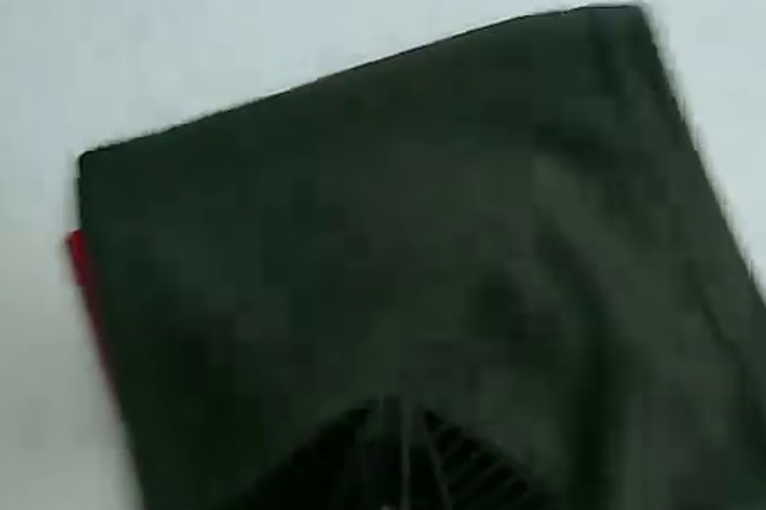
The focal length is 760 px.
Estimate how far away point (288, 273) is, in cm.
23.2
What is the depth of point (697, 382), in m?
0.231
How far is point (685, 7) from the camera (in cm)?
25.9
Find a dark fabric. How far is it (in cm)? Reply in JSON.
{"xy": [471, 227], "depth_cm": 23.4}
